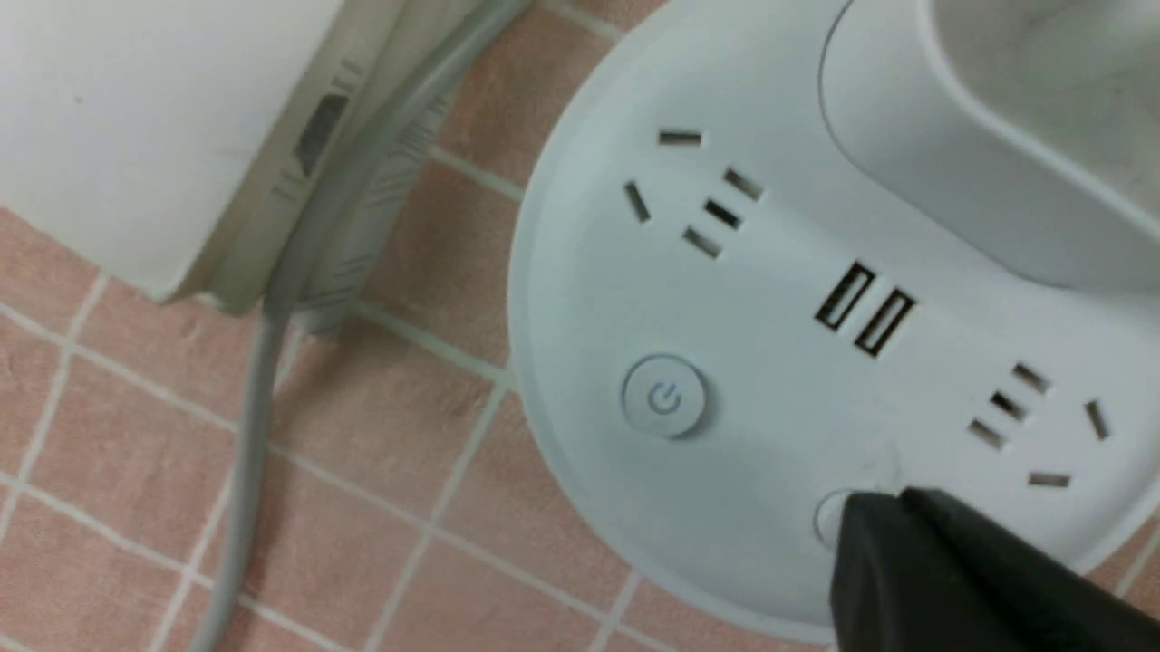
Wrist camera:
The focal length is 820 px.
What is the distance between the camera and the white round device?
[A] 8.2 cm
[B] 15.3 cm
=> [B]
